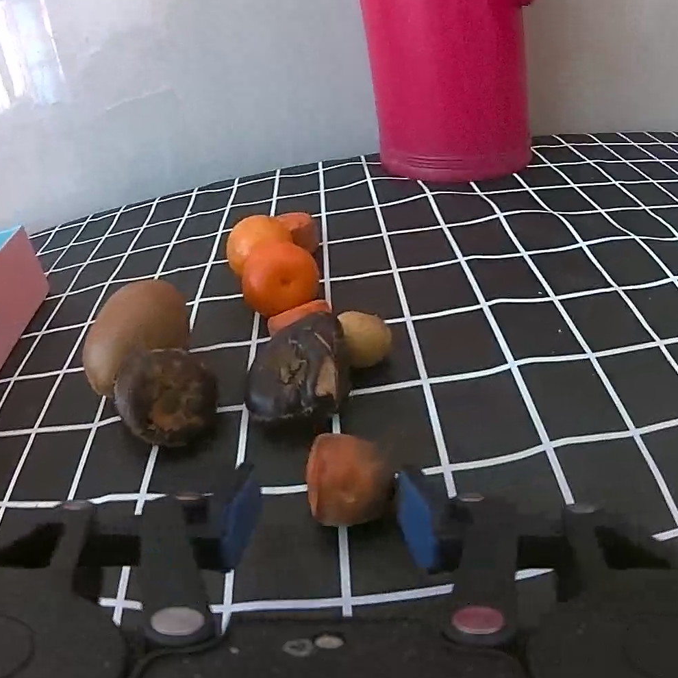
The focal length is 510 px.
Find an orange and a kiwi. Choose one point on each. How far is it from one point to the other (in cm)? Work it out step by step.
Orange: at (279, 273), depth: about 24.8 cm
Kiwi: at (142, 314), depth: about 21.5 cm
Offset across the image: about 6.2 cm
Depth offset = 24.8 - 21.5 = 3.3 cm
Distance = sqrt(offset across the image^2 + depth offset^2) = sqrt(6.2^2 + 3.3^2) = 7.0 cm
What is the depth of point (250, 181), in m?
0.441
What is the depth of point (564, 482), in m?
0.161
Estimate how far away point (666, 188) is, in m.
0.325
